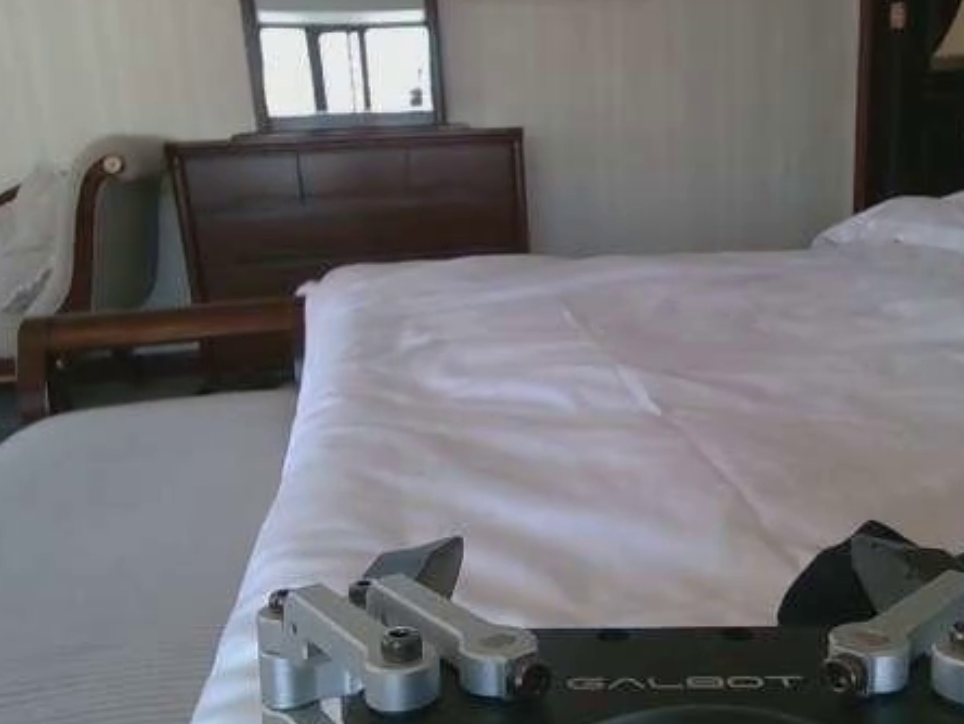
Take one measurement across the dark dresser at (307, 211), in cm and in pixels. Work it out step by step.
Actual span ~ 113.9 cm
Opposite edges: (180, 224), (523, 190)
Span in pixels = sqrt((523 - 180)**2 + (224 - 190)**2) = 345 px
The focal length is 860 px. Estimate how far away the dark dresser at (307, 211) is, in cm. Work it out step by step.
Depth = focal length * actual span / span in pixels = 860 * 113.9 / 345 = 283.9 cm
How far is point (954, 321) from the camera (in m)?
0.944
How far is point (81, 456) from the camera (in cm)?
117.5
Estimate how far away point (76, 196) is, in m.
2.458
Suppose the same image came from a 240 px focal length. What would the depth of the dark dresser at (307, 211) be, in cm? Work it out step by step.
Depth = focal length * actual span / span in pixels = 240 * 113.9 / 345 = 79.2 cm
